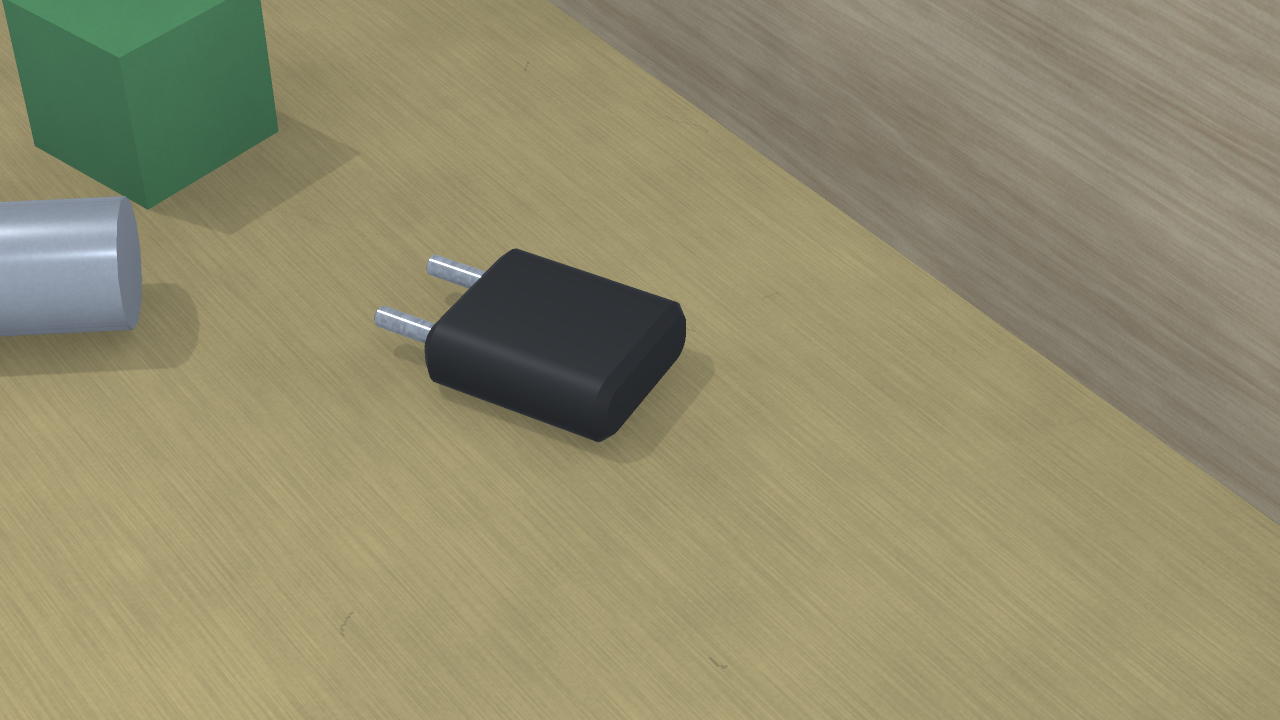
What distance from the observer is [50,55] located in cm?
47.3

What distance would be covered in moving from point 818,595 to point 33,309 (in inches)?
6.50

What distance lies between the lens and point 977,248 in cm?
48.7

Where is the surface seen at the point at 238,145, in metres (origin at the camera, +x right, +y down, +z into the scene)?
(-0.090, -0.048, 0.494)

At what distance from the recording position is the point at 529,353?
418 millimetres

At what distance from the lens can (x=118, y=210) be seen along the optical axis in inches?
17.11

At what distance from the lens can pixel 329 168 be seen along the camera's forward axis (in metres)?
0.491

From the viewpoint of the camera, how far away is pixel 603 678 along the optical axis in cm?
37.5

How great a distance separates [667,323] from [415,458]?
0.055 meters

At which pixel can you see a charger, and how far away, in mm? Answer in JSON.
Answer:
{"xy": [547, 341], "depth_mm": 421}

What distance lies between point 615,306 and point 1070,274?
0.336ft

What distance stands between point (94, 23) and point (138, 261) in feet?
0.175

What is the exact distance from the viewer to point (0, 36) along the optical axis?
53.5 centimetres

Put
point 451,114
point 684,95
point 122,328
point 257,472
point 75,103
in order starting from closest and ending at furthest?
point 257,472 < point 122,328 < point 75,103 < point 451,114 < point 684,95

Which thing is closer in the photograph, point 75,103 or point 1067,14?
point 1067,14

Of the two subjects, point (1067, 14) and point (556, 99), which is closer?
point (1067, 14)

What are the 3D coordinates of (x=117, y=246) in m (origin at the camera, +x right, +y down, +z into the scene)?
(-0.103, -0.022, 0.431)

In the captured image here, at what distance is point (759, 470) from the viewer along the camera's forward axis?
1.359 ft
